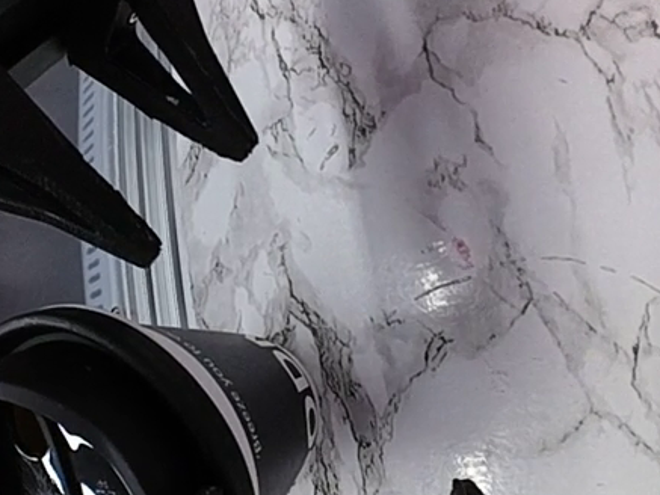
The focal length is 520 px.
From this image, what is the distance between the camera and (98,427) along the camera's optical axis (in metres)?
0.092

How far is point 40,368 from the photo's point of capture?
101 millimetres

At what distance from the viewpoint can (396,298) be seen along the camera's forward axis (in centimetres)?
18.8

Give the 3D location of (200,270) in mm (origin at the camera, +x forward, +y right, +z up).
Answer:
(256, -65, -12)

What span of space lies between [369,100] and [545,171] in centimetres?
7.7

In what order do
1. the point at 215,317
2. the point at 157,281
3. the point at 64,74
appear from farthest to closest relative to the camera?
1. the point at 64,74
2. the point at 157,281
3. the point at 215,317

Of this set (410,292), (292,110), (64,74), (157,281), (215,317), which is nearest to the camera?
(410,292)

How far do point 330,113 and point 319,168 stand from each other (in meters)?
0.024

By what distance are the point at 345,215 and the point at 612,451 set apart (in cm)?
13.1

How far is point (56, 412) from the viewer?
0.307 ft

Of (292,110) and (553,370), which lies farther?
(292,110)

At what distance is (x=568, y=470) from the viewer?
0.473 feet

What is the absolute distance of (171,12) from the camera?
0.398 ft

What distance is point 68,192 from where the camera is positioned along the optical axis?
0.103m

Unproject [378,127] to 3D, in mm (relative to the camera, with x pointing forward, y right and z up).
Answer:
(198, 19, 46)

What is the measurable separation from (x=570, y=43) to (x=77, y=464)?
18.6 centimetres

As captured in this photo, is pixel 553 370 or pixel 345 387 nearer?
pixel 553 370

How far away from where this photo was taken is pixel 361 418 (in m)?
0.193

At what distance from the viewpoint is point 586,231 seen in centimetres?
14.8

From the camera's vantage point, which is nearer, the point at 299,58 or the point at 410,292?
the point at 410,292

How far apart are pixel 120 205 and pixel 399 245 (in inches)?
4.20

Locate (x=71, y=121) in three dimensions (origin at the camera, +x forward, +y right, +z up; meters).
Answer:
(0.377, -0.208, 0.101)

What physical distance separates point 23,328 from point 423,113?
0.150 metres
